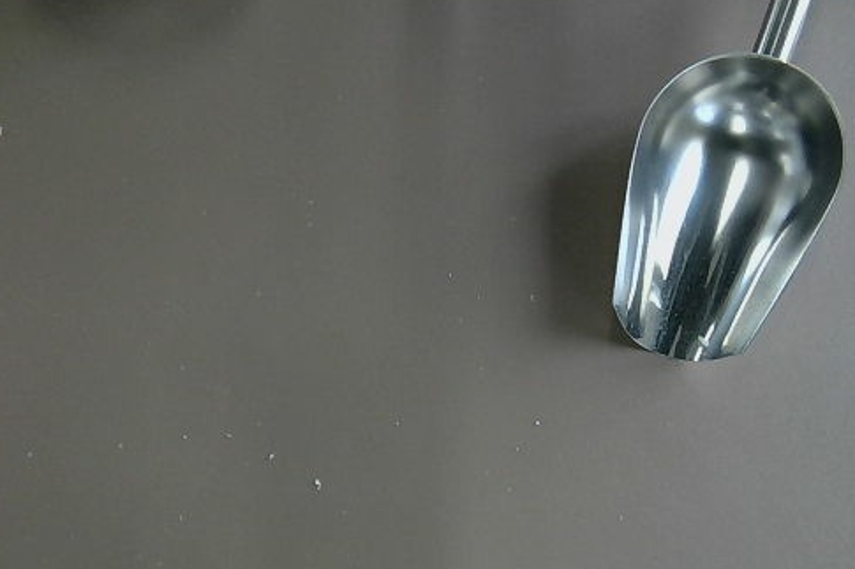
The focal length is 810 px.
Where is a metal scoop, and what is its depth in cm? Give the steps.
Pixel: (737, 150)
Endpoints: (656, 98), (840, 131)
Size in the image = sqrt((840 - 656)^2 + (131 - 98)^2) = 187 px
Actual size: about 8.5 cm
Distance from the camera = focal length * actual size / size in the image = 810 * 8.5 / 187 = 36.8 cm
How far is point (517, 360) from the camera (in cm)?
41.0
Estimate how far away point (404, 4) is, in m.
0.436
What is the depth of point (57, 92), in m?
0.435
